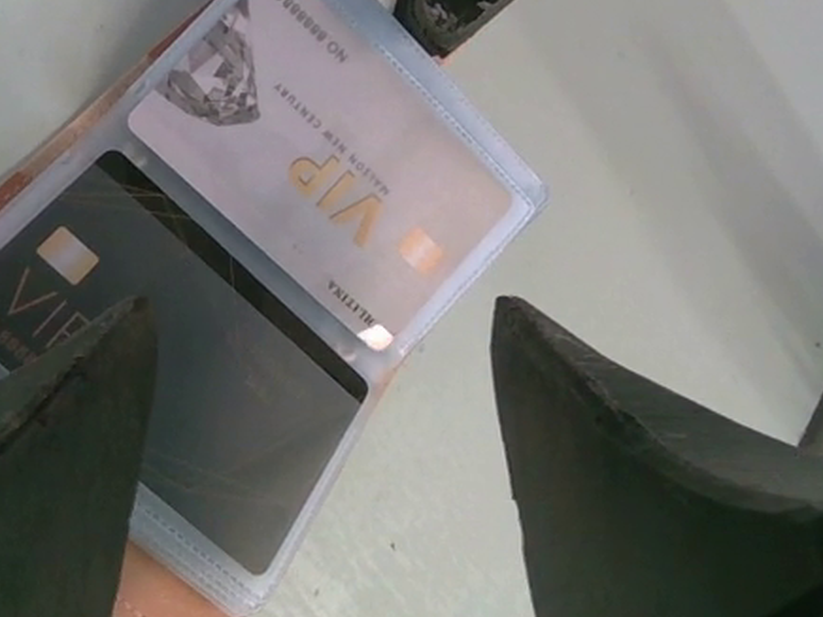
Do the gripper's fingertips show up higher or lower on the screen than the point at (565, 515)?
In the picture, the gripper's fingertips appear higher than the point at (565, 515).

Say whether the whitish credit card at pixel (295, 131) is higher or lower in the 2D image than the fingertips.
In the 2D image, the whitish credit card at pixel (295, 131) appears higher than the fingertips.

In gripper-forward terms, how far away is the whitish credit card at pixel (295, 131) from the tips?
6.8cm along the approach axis.

